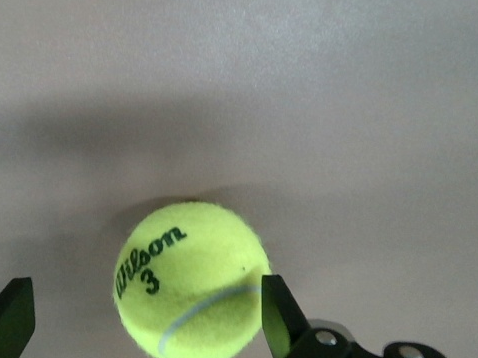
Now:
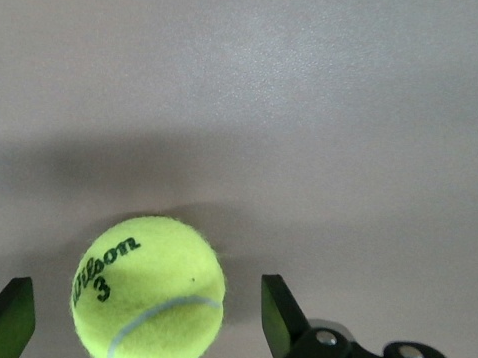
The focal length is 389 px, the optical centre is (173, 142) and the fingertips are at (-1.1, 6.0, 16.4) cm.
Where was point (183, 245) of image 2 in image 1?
[230, 233]
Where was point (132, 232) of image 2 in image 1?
[176, 221]
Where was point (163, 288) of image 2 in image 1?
[215, 279]
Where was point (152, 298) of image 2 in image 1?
[204, 290]
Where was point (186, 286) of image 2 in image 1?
[237, 275]
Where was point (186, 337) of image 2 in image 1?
[238, 326]
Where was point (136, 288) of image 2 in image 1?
[187, 280]
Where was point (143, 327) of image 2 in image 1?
[196, 319]
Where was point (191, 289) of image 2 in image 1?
[242, 278]
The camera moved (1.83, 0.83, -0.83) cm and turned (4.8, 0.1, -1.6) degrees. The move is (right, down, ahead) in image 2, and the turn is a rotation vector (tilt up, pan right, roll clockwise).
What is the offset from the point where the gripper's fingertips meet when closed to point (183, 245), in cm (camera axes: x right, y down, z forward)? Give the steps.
Match in image 1: (230, 233)
Lens distortion: small
Corrected for the turn = (230, 233) rotated by (-4.8, -0.1, 1.6) degrees = (228, 270)
Disparity in x = 228 - 183 = 45 px
Pixels from centre = 228 - 173 = 55 px
Depth = (focal length * move right - pixels from centre * move ahead) / disparity = (389 * 1.83 - 55 * (-0.83)) / 45 = (711.87 - (-45.65)) / 45 = 757.52 / 45 = 16.8 cm
Right of the camera = (x - centre x) * depth / focal length = (183 - 173) * 16.8 / 389 = 0.4 cm
Down from the camera = (y - centre y) * depth / focal length = (245 - 142) * 16.8 / 389 = 4.4 cm
Offset = (right, down, depth) - fingertips = (0.4, 4.4, 16.8) - (-1.1, 6.0, 16.4) = (1.5, -1.6, 0.4) cm
Would closing now pinch that exact spot? maybe
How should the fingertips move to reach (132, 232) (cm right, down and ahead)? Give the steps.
Match in image 1: (176, 221)
Lens distortion: small
Corrected for the turn = (176, 221) rotated by (-4.8, -0.1, 1.6) degrees = (173, 256)
Disparity in x = 173 - 132 = 41 px
Pixels from centre = 173 - 173 = 0 px
Depth = (focal length * move right - pixels from centre * move ahead) / disparity = (389 * 1.83 - 0 * (-0.83)) / 41 = (711.87 - 0) / 41 = 711.87 / 41 = 17.4 cm
Right of the camera = (x - centre x) * depth / focal length = (132 - 173) * 17.4 / 389 = -1.8 cm
Down from the camera = (y - centre y) * depth / focal length = (232 - 142) * 17.4 / 389 = 4.0 cm
Offset = (right, down, depth) - fingertips = (-1.8, 4.0, 17.4) - (-1.1, 6.0, 16.4) = (-0.7, -2.0, 1.0) cm
Would closing now pinch that exact spot? no
